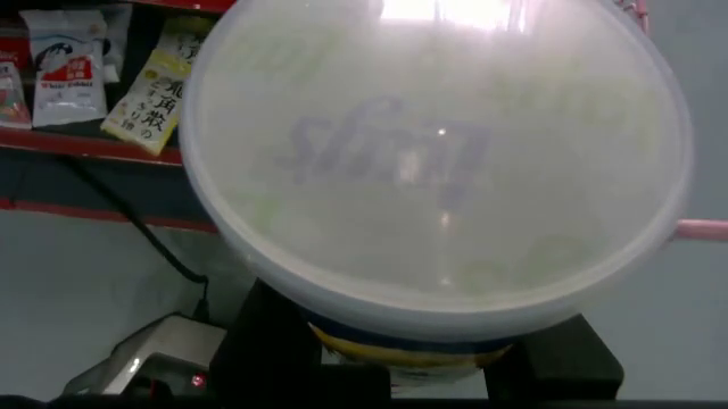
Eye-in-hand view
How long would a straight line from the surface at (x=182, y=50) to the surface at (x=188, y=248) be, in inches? approx 23.7 in
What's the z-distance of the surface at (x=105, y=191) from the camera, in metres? 1.080 m from the camera.
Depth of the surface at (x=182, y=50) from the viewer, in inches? Maybe 29.3 in.
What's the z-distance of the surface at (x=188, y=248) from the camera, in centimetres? Somewhere near 112.2 cm.
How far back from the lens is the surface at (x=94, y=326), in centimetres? 106.8 cm from the camera.
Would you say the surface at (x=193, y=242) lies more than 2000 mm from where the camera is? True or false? false
